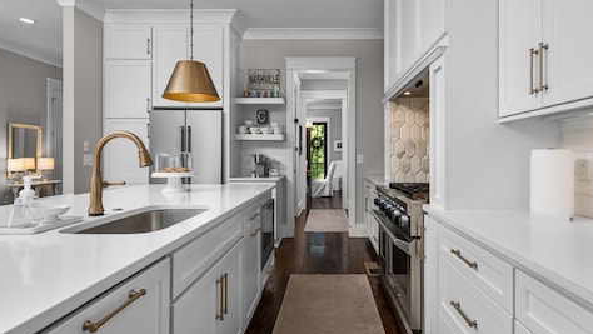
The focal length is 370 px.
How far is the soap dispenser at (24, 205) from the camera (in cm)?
125.9
